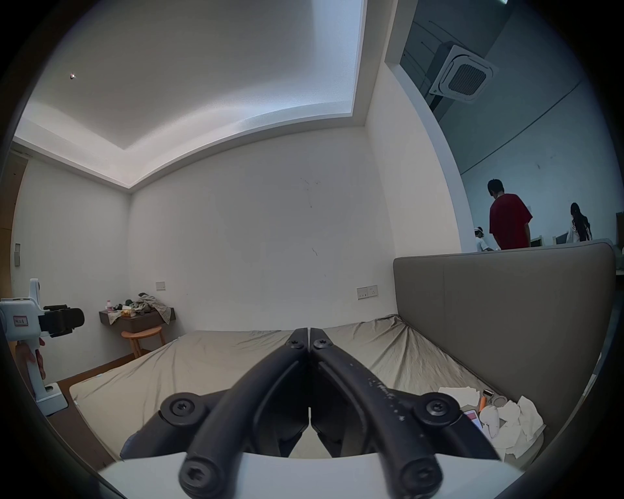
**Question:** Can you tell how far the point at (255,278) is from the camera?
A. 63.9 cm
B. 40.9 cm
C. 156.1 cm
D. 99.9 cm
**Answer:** C

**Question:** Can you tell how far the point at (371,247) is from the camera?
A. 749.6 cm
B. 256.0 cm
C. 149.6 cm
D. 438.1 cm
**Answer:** C

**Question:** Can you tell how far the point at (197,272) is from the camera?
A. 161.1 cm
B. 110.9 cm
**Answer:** A

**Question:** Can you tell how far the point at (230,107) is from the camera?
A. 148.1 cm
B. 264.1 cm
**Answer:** A

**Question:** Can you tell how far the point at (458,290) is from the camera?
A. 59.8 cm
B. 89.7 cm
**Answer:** A

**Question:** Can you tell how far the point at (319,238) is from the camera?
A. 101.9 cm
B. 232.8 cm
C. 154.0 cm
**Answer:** C

